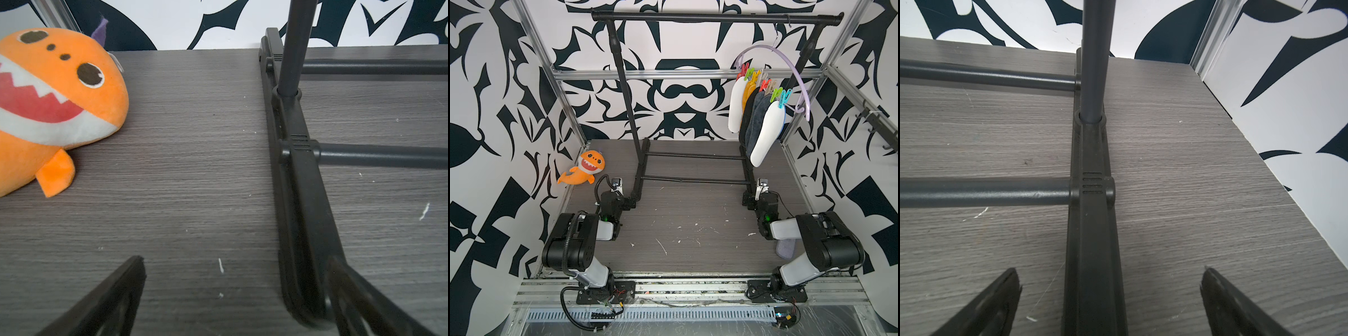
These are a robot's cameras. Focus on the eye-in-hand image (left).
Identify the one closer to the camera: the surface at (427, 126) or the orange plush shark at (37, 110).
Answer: the orange plush shark at (37, 110)
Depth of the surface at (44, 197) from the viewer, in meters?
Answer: 0.187 meters
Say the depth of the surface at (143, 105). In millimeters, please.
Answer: 266 millimeters
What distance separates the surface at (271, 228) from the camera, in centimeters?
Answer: 15.6 centimeters
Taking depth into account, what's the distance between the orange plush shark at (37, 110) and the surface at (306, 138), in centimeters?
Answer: 23.7 centimeters
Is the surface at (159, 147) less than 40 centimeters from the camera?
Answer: yes
